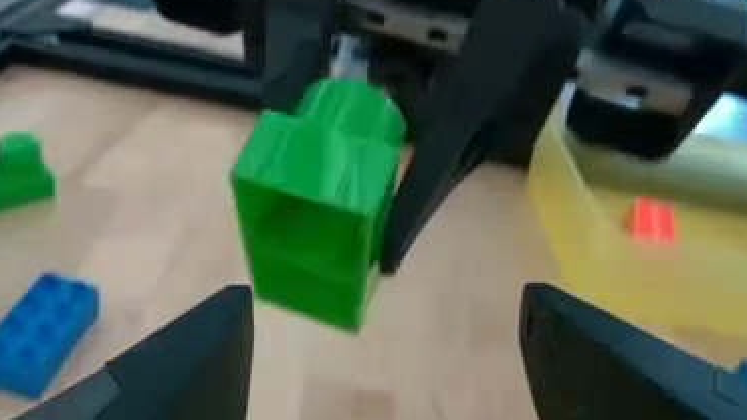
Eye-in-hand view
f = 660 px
Query: Compared with the orange block at 653,221, is the blue block at 25,348 down or up in the picture?
Result: Down
Query: Does the width of the green block at 315,166 exceed 1 cm? Reply YES or NO.
Result: YES
Query: Is the blue block at 25,348 positioned on the right or on the left of the orange block at 653,221, as seen in the image?
Result: Left
Query: Compared to the orange block at 653,221, does the green block at 315,166 lie to the left or the right in this wrist-camera image?
Result: Left
Query: Relative to where the green block at 315,166 is, is the blue block at 25,348 farther from the lens or closer to it?
Result: Farther
Query: To get to the blue block at 25,348, what vertical direction in the photo does the green block at 315,166 need to move in?
Result: Down
Query: If the orange block at 653,221 is the reference, is the green block at 315,166 farther from the camera or closer?
Result: Closer
